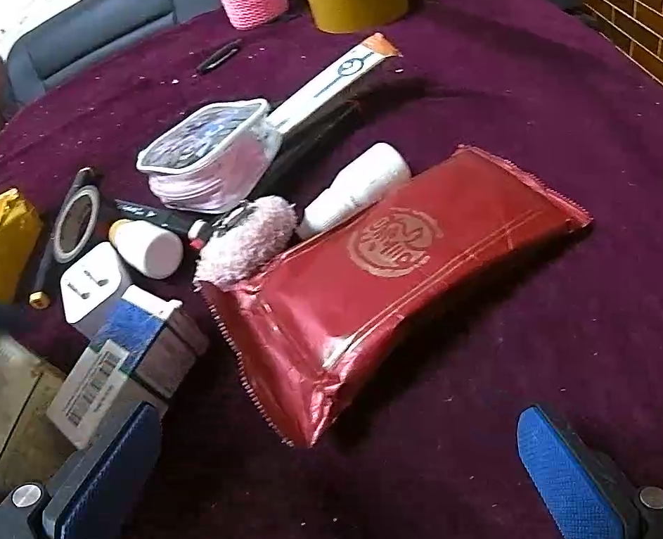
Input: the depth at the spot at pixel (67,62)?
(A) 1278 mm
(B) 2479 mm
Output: A
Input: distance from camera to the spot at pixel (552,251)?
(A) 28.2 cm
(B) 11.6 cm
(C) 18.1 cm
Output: C
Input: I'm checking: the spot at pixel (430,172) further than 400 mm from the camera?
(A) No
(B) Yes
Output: A
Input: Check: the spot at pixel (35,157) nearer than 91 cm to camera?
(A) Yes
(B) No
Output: A
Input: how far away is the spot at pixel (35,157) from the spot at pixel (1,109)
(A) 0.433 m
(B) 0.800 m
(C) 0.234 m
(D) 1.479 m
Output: D
